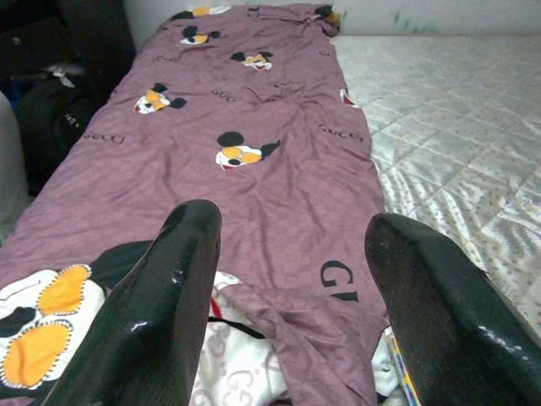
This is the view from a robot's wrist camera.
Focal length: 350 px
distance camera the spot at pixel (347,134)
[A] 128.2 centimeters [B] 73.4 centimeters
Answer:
B
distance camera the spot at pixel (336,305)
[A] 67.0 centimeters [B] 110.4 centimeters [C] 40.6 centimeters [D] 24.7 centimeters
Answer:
C
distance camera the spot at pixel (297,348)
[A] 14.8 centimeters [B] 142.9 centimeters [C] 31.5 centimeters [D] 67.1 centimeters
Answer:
C
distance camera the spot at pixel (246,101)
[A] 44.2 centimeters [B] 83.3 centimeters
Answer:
B
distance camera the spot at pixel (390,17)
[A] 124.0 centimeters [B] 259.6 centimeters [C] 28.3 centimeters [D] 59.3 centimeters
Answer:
A
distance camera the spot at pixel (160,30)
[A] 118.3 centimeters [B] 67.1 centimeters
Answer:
A
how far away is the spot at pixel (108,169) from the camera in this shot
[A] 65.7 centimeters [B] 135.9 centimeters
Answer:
A
